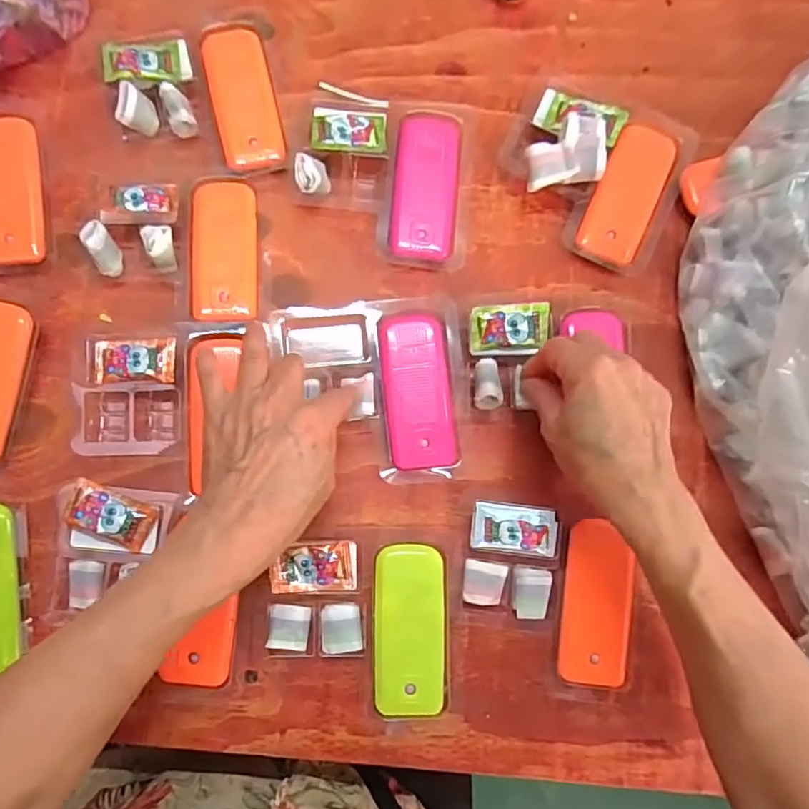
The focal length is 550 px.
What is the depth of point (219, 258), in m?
0.379
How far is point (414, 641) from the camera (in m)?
0.347
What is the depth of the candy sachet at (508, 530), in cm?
36.5
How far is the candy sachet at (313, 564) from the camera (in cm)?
34.8
